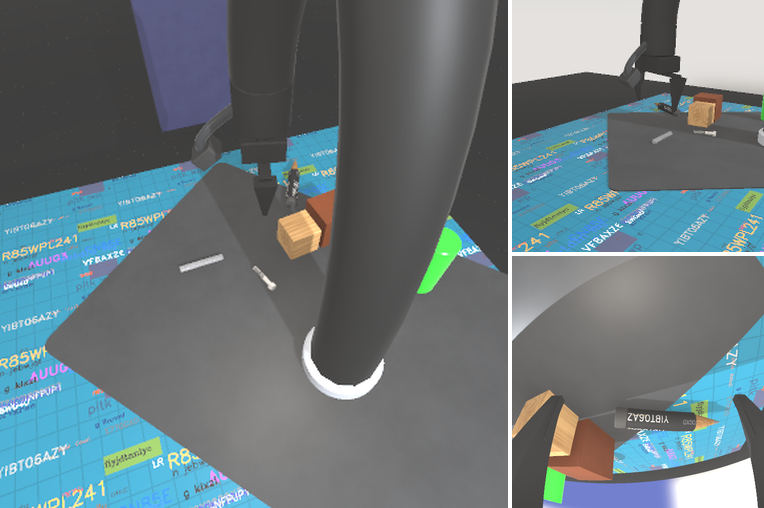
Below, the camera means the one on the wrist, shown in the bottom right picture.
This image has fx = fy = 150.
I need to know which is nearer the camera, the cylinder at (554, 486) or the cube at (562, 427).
The cube.
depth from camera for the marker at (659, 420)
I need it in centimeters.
12.5 centimeters.
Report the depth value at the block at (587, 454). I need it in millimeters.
125 millimeters.
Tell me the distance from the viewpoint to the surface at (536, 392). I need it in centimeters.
12.3 centimeters.
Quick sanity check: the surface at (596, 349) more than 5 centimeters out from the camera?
Yep.
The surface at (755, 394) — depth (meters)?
0.131 meters.
